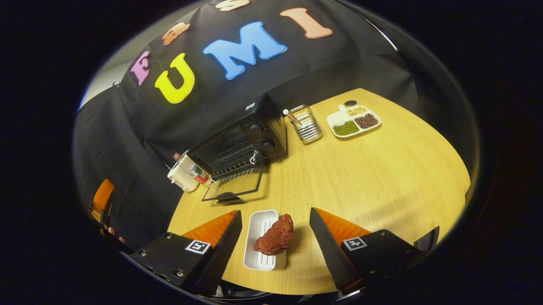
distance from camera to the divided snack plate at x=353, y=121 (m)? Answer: 0.35 m.
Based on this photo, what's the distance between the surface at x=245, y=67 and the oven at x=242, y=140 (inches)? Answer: 15 in.
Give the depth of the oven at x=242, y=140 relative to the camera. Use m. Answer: 0.54 m.
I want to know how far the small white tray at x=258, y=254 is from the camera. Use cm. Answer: 20 cm.
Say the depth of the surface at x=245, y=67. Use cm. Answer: 49 cm.
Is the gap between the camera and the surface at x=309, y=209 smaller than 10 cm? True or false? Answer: False.
